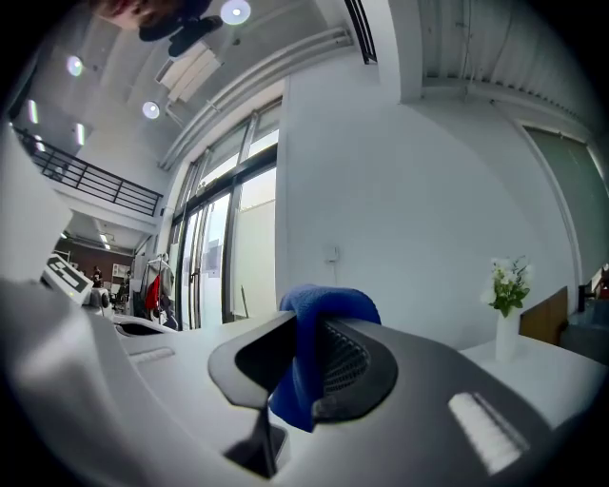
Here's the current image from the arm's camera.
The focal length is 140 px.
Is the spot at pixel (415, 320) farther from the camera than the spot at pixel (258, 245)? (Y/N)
N
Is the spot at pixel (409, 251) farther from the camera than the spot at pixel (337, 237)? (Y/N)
N
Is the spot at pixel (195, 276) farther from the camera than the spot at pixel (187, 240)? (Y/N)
N
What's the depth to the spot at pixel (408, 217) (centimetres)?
63.0
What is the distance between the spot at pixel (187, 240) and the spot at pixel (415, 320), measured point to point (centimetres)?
308.5
